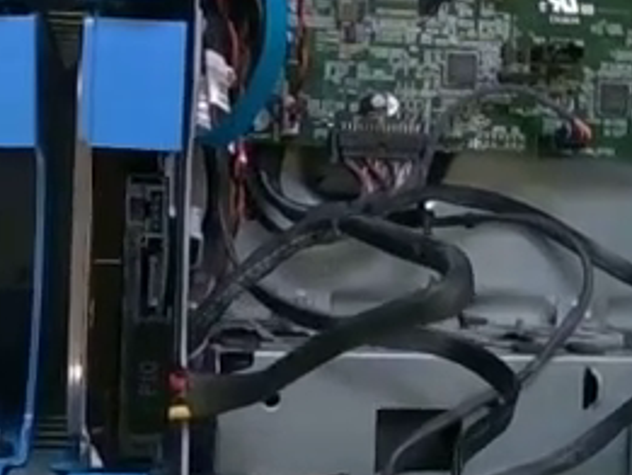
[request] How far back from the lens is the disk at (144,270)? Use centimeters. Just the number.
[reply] 19.6
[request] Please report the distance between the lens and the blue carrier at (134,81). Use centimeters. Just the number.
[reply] 19.0
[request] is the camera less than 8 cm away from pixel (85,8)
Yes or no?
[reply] No.
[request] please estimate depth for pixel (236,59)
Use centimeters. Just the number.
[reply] 27.5
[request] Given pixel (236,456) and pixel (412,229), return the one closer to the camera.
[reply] pixel (236,456)
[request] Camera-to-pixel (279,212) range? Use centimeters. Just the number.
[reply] 33.9
